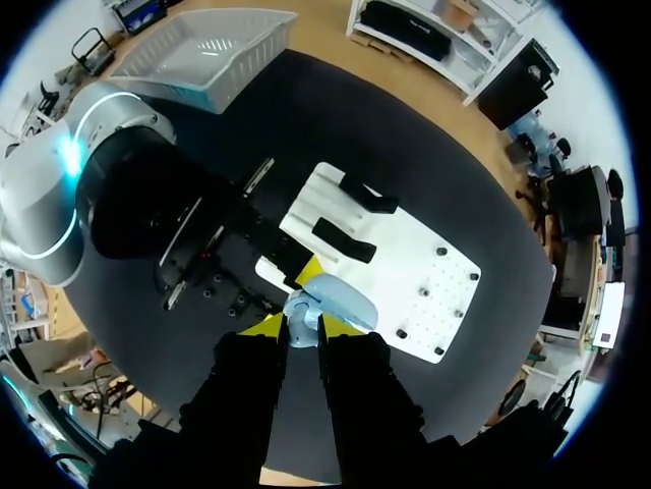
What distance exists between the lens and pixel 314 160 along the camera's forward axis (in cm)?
26.4

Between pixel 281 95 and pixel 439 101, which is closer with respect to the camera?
pixel 281 95

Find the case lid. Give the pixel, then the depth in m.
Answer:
[341,297], 0.116 m

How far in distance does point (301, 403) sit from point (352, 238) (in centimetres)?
23.5

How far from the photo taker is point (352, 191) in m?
0.234

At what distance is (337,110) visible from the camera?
27.5 centimetres

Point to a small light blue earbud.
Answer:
[301,328]

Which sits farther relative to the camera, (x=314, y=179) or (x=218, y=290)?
(x=314, y=179)

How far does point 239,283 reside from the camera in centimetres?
13.5

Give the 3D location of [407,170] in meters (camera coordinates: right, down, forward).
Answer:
(0.134, -0.094, 0.271)

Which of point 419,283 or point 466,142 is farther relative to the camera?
point 466,142

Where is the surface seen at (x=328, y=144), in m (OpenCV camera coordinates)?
(0.022, -0.125, 0.268)

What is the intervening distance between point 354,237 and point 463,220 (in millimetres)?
183

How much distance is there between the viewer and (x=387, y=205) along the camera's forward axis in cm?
22.6

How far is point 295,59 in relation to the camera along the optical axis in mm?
285

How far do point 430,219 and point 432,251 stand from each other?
0.044 meters

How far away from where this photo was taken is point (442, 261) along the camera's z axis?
0.843 feet

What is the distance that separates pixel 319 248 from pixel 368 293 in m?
0.081

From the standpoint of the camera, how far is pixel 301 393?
0.234 m
